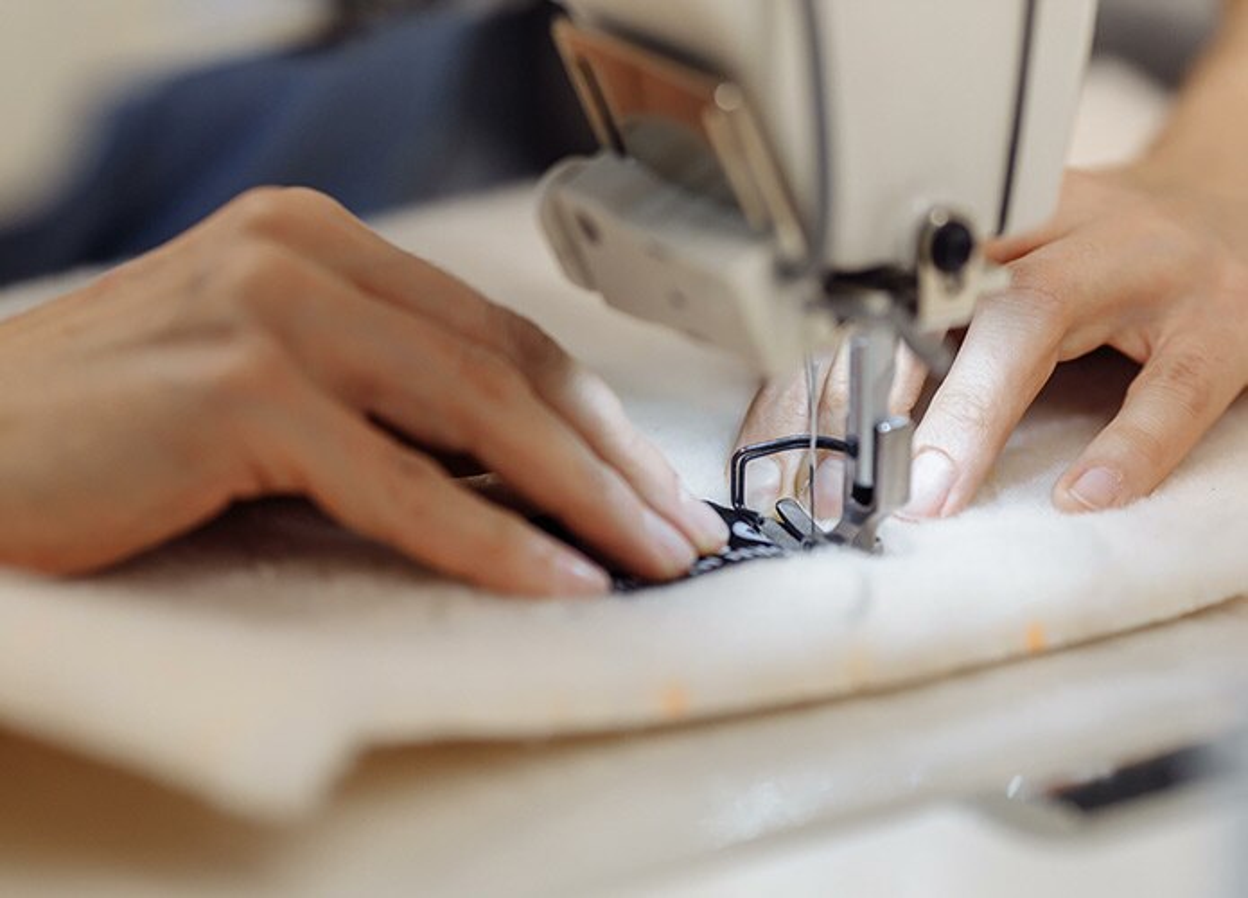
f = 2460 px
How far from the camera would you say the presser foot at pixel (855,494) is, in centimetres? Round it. 42 cm
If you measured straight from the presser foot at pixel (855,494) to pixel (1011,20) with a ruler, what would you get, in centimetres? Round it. 8 cm
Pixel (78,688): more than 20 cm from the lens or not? yes
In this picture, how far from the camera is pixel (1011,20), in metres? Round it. 0.38 m
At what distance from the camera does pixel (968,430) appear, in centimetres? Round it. 45 cm
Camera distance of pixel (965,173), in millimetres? 387 mm
